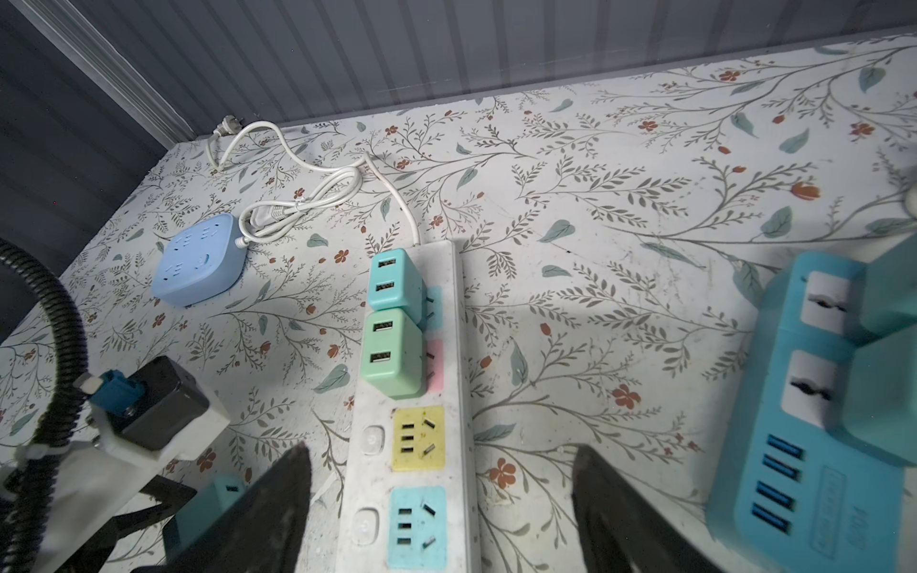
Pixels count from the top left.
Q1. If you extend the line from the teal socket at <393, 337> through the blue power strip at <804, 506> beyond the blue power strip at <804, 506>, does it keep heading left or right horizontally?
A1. Right

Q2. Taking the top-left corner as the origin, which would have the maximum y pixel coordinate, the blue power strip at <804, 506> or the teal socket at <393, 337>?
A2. The blue power strip

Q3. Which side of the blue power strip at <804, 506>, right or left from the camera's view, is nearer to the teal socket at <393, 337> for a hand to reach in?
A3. Left

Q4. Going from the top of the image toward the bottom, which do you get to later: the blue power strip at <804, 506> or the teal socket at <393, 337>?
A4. The blue power strip

